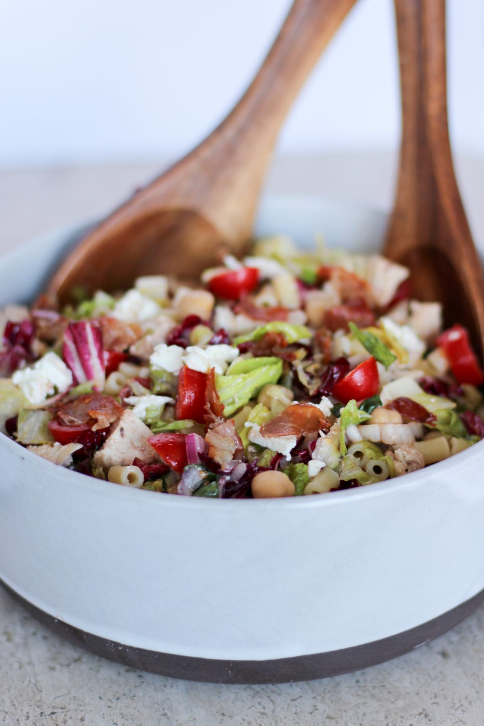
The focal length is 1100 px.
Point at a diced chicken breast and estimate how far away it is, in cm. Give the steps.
Position in the image: (126, 443)
Endpoints: (95, 465), (147, 428)
Size in the image = √((147 - 95)² + (465 - 428)²) = 64 px
True size ≈ 2.2 cm
Depth = focal length × true size / size in the image = 1100 × 2.2 / 64 = 37.8 cm
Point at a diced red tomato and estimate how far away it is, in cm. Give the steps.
Position in the image: (191, 395)
Endpoints: (191, 369), (191, 418)
Size in the image = 418 - 369 = 49 px
True size ≈ 1.8 cm
Depth = focal length × true size / size in the image = 1100 × 1.8 / 49 = 40.4 cm
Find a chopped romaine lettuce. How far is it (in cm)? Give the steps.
Position in the image: (276, 327)
Endpoints: (235, 338), (309, 330)
Size in the image = √((309 - 235)² + (338 - 330)²) = 74 px
True size ≈ 2.9 cm
Depth = focal length × true size / size in the image = 1100 × 2.9 / 74 = 43.1 cm
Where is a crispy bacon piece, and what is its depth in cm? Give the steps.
Position in the image: (90, 411)
Endpoints: (57, 413), (122, 409)
Size in the image = √((122 - 57)² + (413 - 409)²) = 65 px
True size ≈ 2.3 cm
Depth = focal length × true size / size in the image = 1100 × 2.3 / 65 = 38.9 cm
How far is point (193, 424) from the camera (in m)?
0.387
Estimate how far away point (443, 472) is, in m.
0.330
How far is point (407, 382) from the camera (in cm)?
41.2
